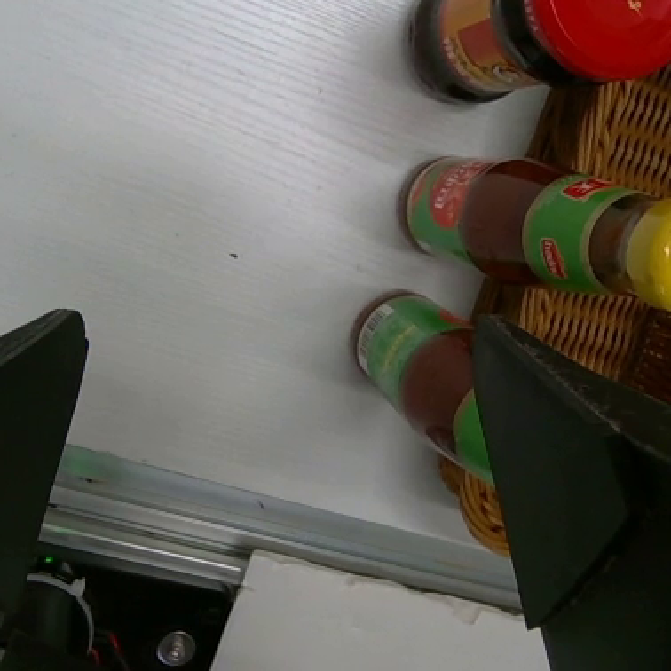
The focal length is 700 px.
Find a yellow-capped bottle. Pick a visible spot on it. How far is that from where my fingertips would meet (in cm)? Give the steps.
Where the fingertips would meet: pixel (273, 330), depth ≈ 14.9 cm
Yellow-capped bottle: pixel (522, 219), depth ≈ 24.7 cm
Ahead = object depth - fingertip depth = 24.7 - 14.9 = 9.8 cm
Right of the fingertips ≈ 8.5 cm
Down from the fingertips ≈ -2.8 cm
Total distance = sqrt(ahead^2 + right^2 + down^2) = sqrt(9.8^2 + 8.5^2 + (-2.8)^2) = 13.3 cm
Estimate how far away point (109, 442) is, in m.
0.36
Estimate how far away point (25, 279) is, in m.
0.34
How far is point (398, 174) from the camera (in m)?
0.36
